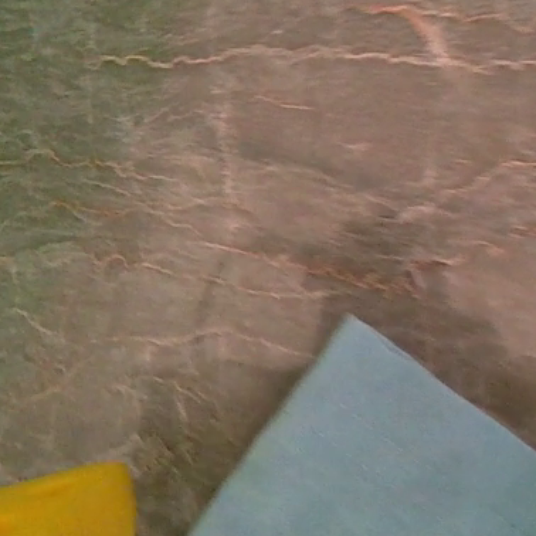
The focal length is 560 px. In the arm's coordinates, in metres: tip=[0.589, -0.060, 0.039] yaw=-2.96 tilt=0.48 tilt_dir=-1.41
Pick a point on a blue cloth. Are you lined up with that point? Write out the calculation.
Blue cloth: at (382, 494)
Going straight down, the gripper lands at: (352, 444)
Gap right in the picture ~ 0.006 m
Gap up in the picture ~ -0.010 m
Picture right, in the arm's axes = (cos(yaw), sin(yaw)) = (cos(-2.96), sin(-2.96)) = (-0.984, -0.181)
Picture up, in the arm's axes = (-sin(yaw), cos(yaw)) = (0.181, -0.984)
Move = gap right * picture right + gap up * picture up = 0.006 * (-0.984, -0.181) + (-0.010) * (0.181, -0.984) = (-0.008, 0.009) m
Target = tip + move = (0.589, -0.060) + (-0.008, 0.009) = (0.581, -0.051) m
Distance to move = sqrt((-0.008)**2 + 0.009**2) = 0.012 m
Lined up (within 0.02 m)? 0.012 < 0.02, so yes
